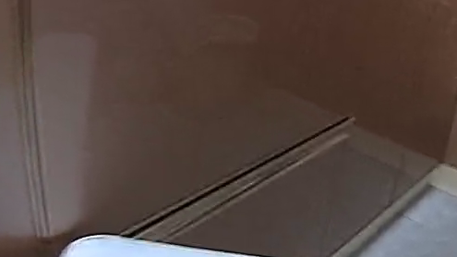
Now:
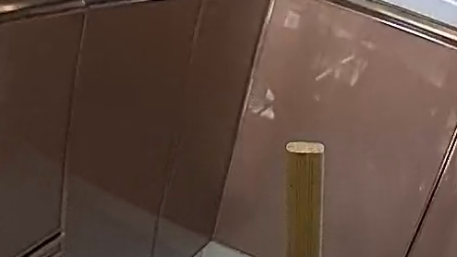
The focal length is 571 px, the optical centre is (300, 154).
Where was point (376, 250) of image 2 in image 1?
out of view
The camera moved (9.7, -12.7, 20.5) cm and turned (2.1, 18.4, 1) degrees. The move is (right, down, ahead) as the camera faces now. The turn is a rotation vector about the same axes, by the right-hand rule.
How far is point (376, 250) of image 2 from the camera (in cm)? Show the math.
In image 1: out of view, so can't triangulate
Estimated depth ≈ 124.3 cm
